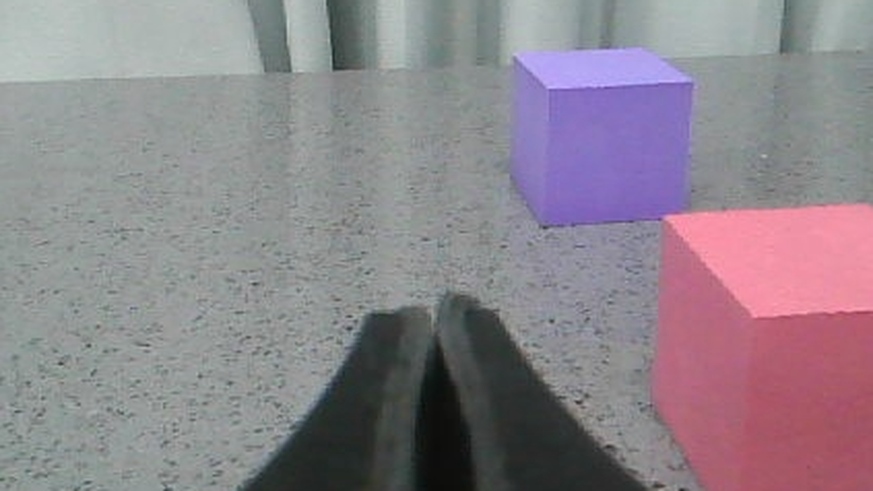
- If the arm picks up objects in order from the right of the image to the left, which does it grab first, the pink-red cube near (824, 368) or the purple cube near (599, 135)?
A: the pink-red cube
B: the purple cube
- A
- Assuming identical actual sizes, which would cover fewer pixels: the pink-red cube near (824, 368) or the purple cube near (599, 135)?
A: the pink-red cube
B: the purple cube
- B
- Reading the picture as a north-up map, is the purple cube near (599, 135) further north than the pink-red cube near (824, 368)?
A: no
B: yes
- B
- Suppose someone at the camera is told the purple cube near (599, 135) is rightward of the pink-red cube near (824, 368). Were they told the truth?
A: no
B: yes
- A
